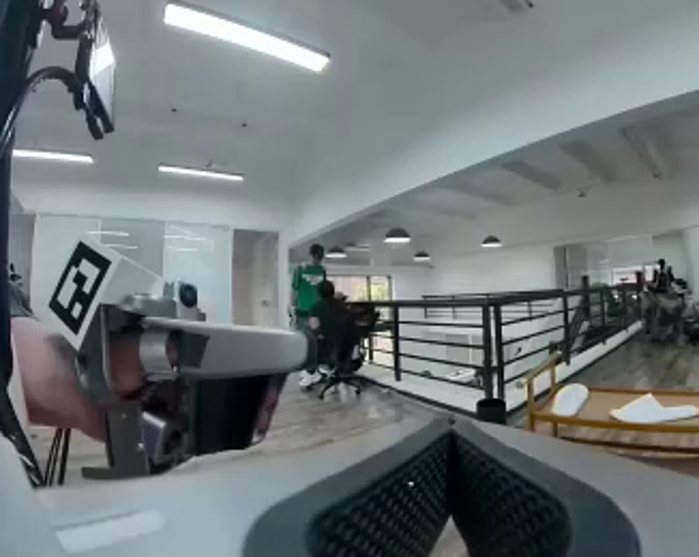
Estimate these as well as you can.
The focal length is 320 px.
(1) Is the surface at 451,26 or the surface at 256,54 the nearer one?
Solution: surface at 451,26
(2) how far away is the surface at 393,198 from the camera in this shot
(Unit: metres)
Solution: 3.46
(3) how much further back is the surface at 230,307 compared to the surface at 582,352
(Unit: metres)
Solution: 2.14
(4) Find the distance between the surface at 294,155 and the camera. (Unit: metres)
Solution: 5.81
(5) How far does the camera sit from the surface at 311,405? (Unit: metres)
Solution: 3.18
